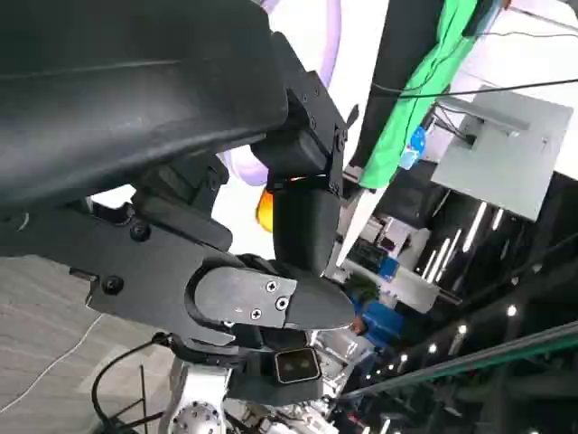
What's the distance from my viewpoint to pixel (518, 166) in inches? 43.8 inches
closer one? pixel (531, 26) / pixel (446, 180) pixel (446, 180)
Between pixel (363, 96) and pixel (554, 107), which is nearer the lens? pixel (363, 96)
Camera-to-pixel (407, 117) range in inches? 28.5 inches
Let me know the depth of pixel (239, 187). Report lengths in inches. 16.5 inches
